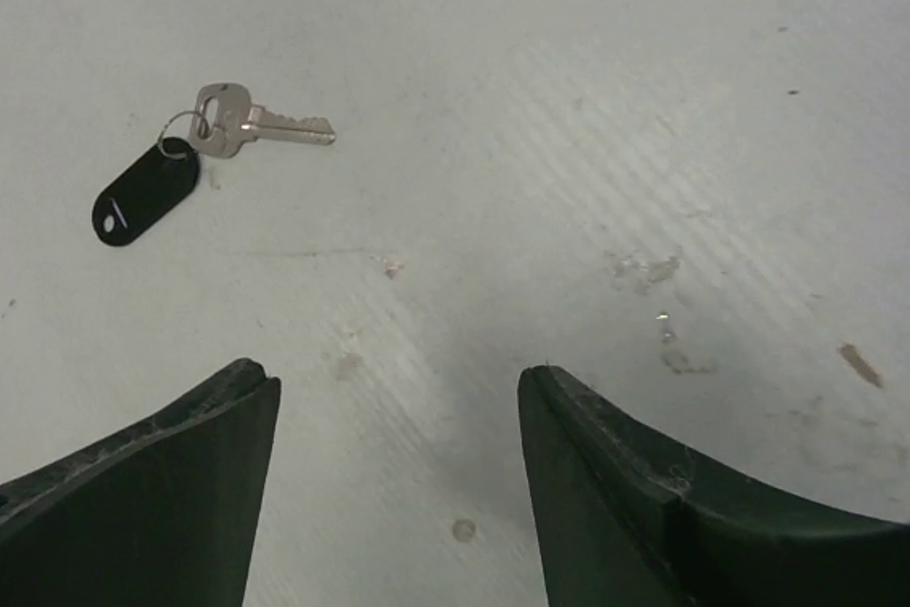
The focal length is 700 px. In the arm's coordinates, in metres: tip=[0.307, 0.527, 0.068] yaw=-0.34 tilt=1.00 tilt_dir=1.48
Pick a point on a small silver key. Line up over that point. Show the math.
Small silver key: pixel (245, 124)
Where the gripper would land: (463, 363)
Error right in the image ~ -0.073 m
Error up in the image ~ 0.076 m
Image right, in the arm's axes = (cos(yaw), sin(yaw)) = (cos(-0.34), sin(-0.34)) = (0.943, -0.333)
Image up, in the arm's axes = (-sin(yaw), cos(yaw)) = (0.333, 0.943)
Move = error right * image right + error up * image up = -0.073 * (0.943, -0.333) + 0.076 * (0.333, 0.943) = (-0.044, 0.096) m
Goal = tip + move = (0.307, 0.527) + (-0.044, 0.096) = (0.263, 0.623) m
Length of the move = sqrt((-0.044)**2 + 0.096**2) = 0.106 m
Lined up before the move (within 0.02 m)? 0.106 >= 0.02, so no
